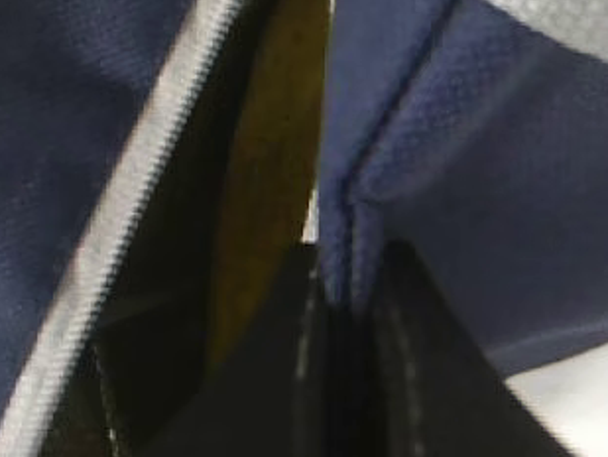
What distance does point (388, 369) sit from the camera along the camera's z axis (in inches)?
3.54

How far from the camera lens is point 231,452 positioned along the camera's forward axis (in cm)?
7.8

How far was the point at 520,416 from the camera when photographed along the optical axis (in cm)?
8.2

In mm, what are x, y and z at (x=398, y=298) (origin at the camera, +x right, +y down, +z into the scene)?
(10, 7, 102)

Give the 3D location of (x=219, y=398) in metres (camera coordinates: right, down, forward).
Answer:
(-0.007, 0.014, 0.086)

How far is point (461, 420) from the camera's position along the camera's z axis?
0.267 feet

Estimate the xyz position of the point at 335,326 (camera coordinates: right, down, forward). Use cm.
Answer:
(0.3, 1.0, 10.1)

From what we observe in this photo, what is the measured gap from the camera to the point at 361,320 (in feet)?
0.340

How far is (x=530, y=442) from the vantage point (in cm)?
7.8

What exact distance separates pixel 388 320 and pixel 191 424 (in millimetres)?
24

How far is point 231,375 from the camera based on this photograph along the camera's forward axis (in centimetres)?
9.0

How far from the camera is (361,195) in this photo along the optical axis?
104 mm

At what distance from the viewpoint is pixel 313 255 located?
0.367 feet
